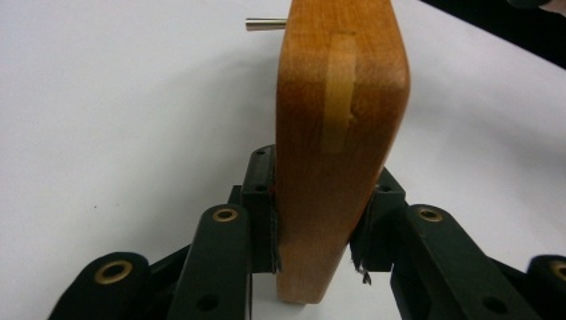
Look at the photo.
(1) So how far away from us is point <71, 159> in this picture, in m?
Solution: about 0.158 meters
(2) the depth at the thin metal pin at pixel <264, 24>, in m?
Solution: about 0.256 meters
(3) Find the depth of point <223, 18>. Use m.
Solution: about 0.282 meters
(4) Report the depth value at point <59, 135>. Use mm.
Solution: about 166 millimeters
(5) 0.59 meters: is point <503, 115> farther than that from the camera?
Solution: no
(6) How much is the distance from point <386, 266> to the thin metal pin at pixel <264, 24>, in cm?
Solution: about 23.4 centimeters
